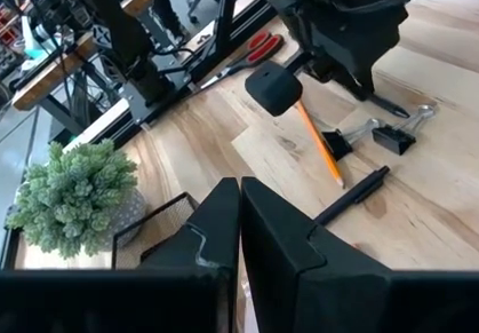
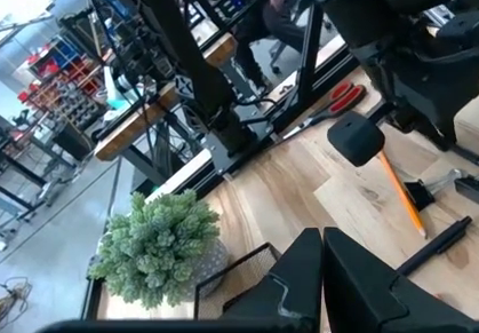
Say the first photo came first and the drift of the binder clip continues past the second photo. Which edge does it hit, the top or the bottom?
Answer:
The bottom.
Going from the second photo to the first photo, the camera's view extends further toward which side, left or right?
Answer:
Right.
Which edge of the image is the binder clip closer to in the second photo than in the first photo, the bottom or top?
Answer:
Bottom.
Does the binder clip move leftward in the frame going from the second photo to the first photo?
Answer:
Yes.
